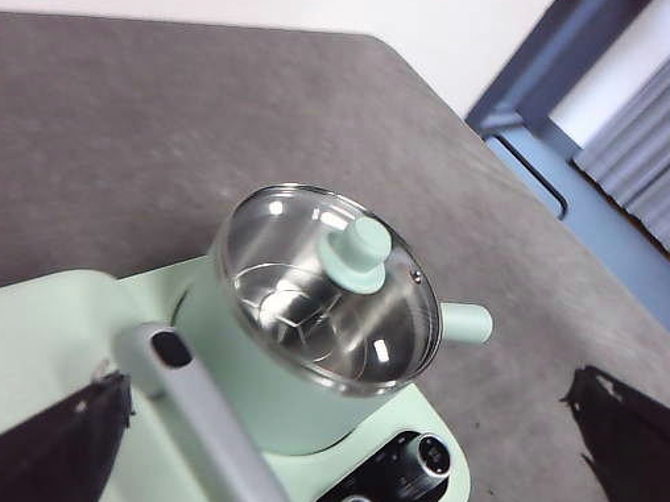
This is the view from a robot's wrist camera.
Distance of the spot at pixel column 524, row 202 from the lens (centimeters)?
approximately 93.9cm
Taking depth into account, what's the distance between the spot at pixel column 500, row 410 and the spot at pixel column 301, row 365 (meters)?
approximately 0.340m
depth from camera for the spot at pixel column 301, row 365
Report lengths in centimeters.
approximately 32.7cm
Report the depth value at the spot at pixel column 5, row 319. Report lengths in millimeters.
approximately 320mm
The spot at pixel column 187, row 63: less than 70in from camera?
yep
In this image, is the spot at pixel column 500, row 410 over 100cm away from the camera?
nope
